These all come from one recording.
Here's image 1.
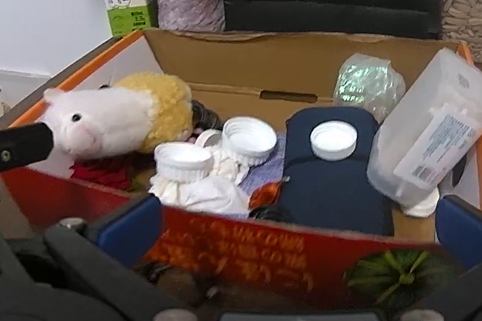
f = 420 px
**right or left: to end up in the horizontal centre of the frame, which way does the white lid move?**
Left

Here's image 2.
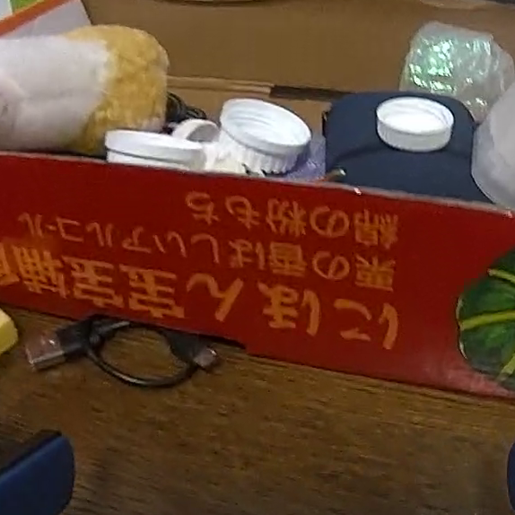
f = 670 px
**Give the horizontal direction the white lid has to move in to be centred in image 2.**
Left

